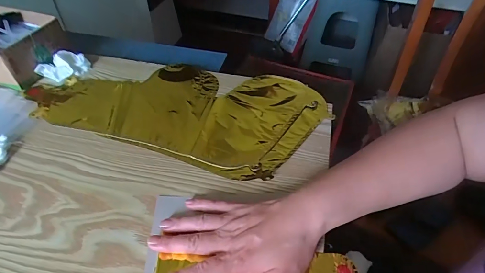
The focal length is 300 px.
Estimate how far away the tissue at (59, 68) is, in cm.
52.5
